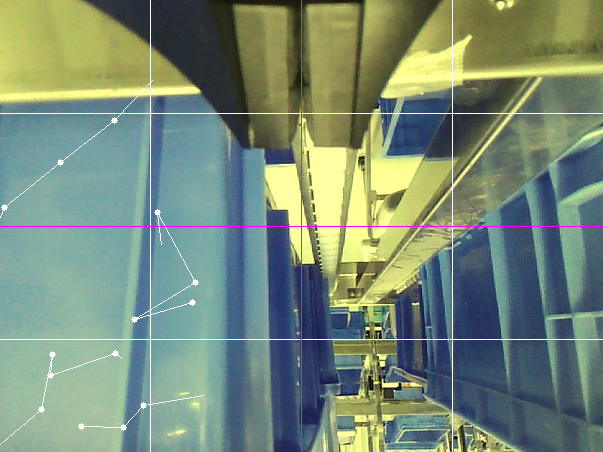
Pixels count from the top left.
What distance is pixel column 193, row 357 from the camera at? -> Measured from the camera, pixel column 193, row 357 is 161 millimeters away.
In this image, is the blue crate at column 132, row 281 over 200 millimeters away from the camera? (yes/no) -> No
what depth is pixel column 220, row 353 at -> Pixel column 220, row 353 sits 165 millimeters from the camera.
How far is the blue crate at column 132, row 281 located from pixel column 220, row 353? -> The direct distance between the blue crate at column 132, row 281 and pixel column 220, row 353 works out to 40 millimeters.
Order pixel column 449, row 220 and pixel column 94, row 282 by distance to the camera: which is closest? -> In the depth comparison of pixel column 449, row 220 and pixel column 94, row 282, the closer one is pixel column 94, row 282.
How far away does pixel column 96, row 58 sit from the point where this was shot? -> Relative to the camera, pixel column 96, row 58 sits at a depth of 177 millimeters.
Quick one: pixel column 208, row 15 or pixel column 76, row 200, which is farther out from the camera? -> Between pixel column 76, row 200 and pixel column 208, row 15, the more distant from the lens is pixel column 76, row 200.
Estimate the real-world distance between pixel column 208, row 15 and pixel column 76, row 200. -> The real-world distance between pixel column 208, row 15 and pixel column 76, row 200 is approximately 139 millimeters.
